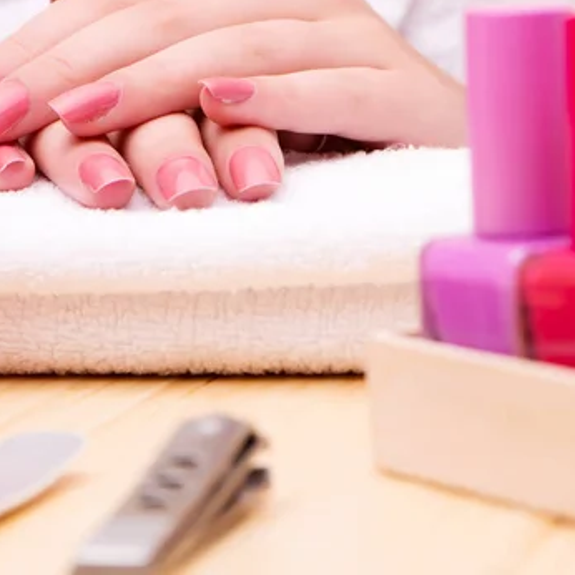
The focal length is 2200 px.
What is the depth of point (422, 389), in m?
0.424
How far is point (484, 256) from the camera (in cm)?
41.7
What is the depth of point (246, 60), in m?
0.546
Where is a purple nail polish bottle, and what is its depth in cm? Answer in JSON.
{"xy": [504, 180], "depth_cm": 42.6}
